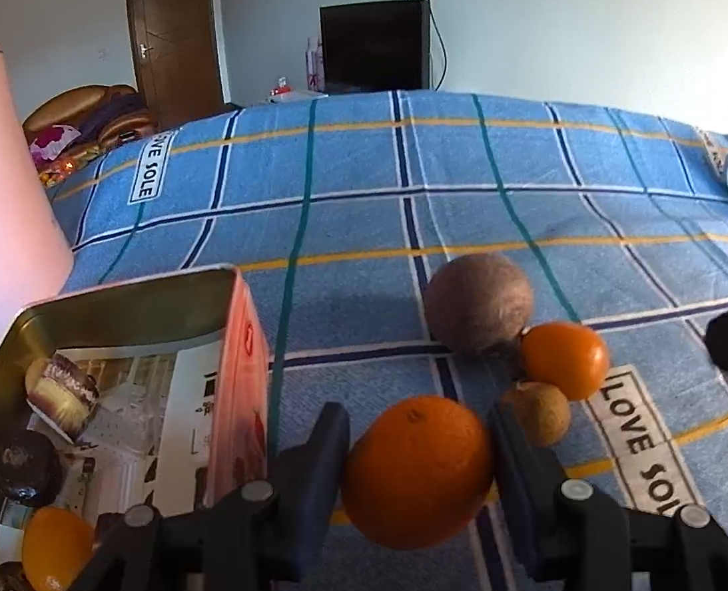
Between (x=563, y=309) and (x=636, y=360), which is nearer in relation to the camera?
(x=636, y=360)

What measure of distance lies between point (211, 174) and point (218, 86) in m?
4.264

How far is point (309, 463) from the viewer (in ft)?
0.292

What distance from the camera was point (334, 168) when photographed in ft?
1.067

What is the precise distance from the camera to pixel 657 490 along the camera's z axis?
118mm

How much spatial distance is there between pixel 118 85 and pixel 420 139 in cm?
376.6

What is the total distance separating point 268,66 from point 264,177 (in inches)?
122.46

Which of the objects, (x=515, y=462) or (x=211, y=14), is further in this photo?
(x=211, y=14)

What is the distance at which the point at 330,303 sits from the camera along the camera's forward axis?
22.4cm

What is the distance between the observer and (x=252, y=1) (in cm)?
262.1

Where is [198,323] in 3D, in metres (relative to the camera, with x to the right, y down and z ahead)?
(-0.087, 0.014, 0.201)

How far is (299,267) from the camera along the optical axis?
25.0cm

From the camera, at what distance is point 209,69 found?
357.1cm

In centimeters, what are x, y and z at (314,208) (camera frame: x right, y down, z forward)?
(-3.8, -6.6, 30.4)

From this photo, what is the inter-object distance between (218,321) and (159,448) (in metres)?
0.072

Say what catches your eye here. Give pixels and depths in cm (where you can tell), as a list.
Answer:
- open tin (96, 314): 18.6 cm
- smaller orange fruit (56, 551)
- large orange (417, 481): 8.9 cm
- blue checked tablecloth (563, 201): 30.1 cm

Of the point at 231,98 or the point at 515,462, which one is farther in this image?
the point at 231,98

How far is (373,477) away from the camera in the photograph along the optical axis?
0.307ft
